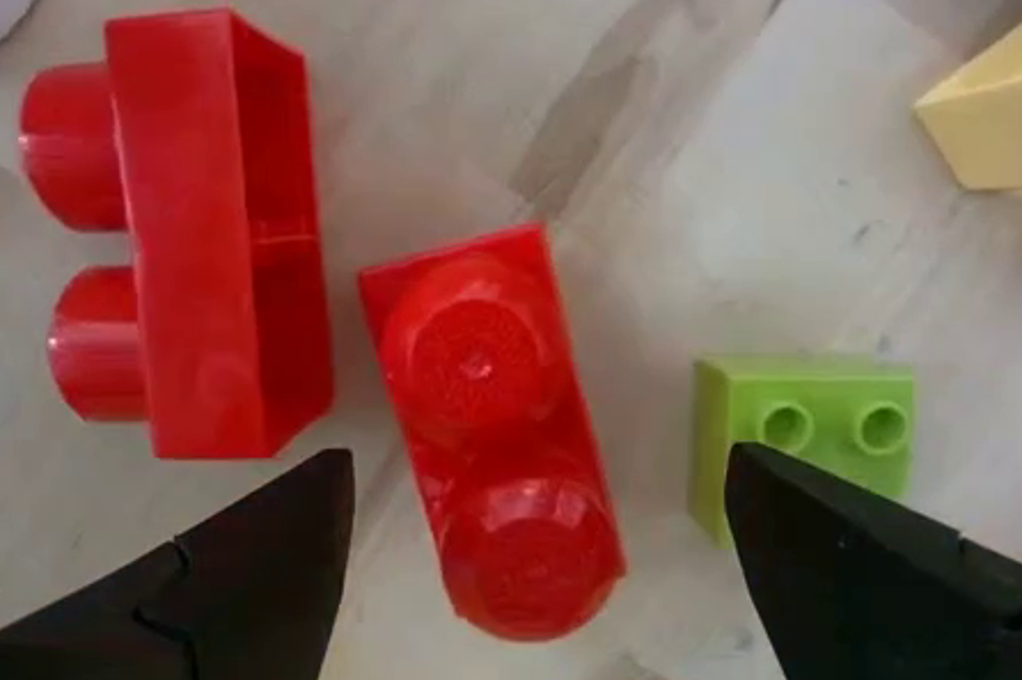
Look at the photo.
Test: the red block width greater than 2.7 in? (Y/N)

N

